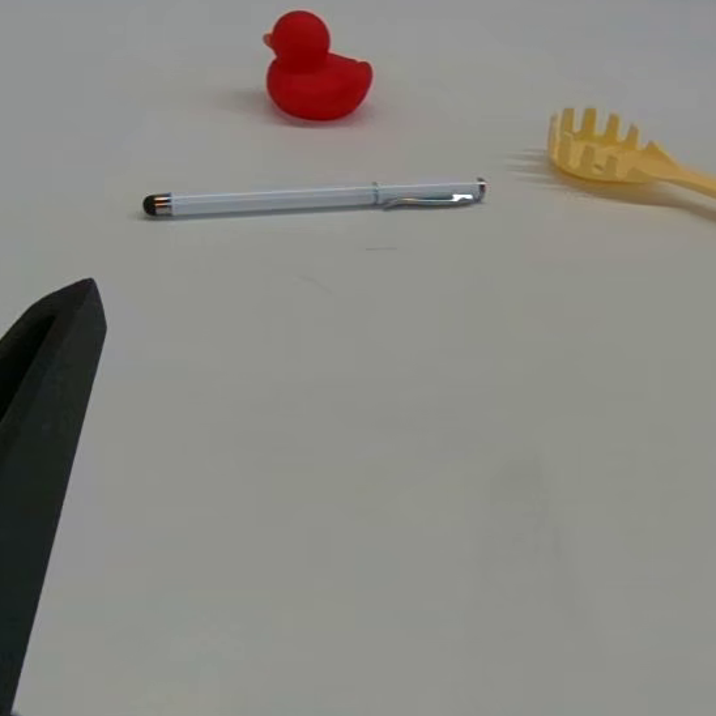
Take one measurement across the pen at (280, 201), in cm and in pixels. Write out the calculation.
Physical size ~ 14.0 cm
Edge pixels: (143, 208), (485, 193)
Size in pixels = sqrt((485 - 143)**2 + (208 - 193)**2) = 342 px
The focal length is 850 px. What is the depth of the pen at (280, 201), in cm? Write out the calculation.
Depth = focal length * physical size / size in pixels = 850 * 14.0 / 342 = 34.8 cm
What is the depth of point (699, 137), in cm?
41.8
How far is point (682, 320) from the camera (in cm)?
30.6
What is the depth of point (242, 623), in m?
0.204
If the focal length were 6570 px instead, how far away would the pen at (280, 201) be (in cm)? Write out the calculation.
Depth = focal length * physical size / size in pixels = 6570 * 14.0 / 342 = 268.9 cm
